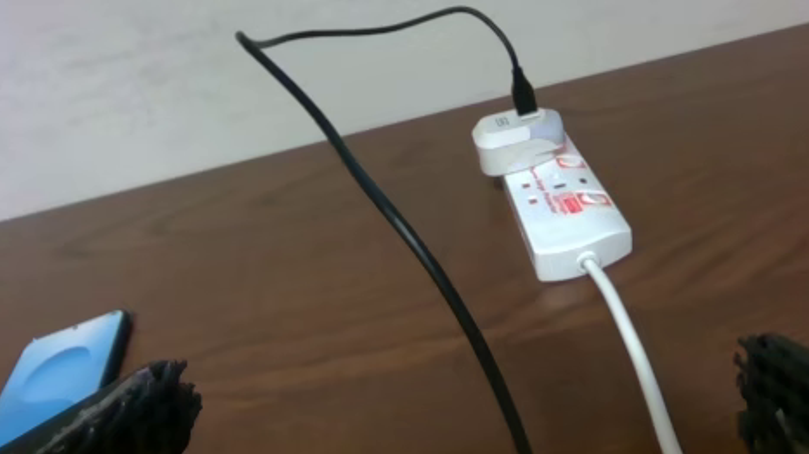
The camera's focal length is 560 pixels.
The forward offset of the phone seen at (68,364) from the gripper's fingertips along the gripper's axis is 8.6 inches.
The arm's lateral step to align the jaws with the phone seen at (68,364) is 10.0 inches left.
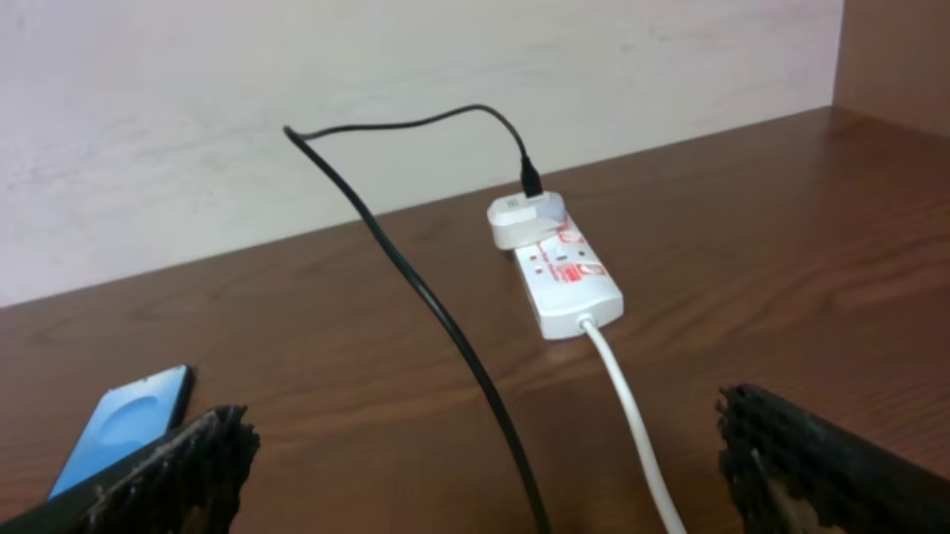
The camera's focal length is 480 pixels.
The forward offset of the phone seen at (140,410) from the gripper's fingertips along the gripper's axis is 8.6 inches.
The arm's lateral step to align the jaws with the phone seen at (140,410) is 10.2 inches left.
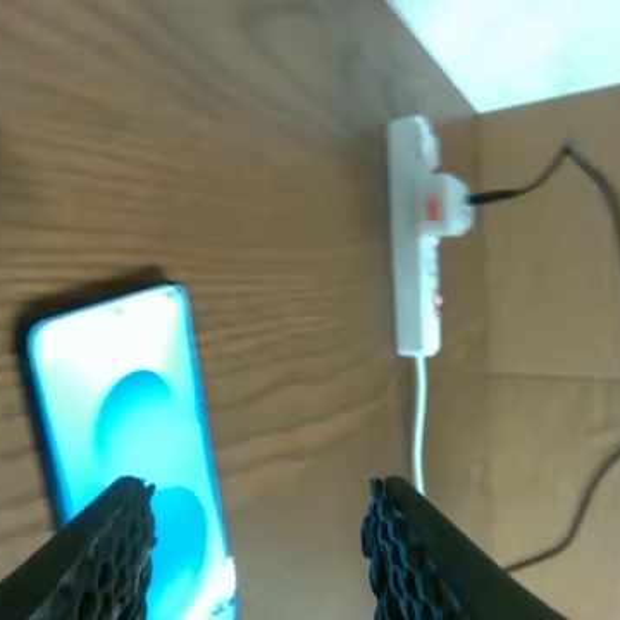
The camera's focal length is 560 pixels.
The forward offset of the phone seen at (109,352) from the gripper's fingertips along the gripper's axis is 3.7 inches.
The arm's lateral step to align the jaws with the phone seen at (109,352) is 1.9 inches left.
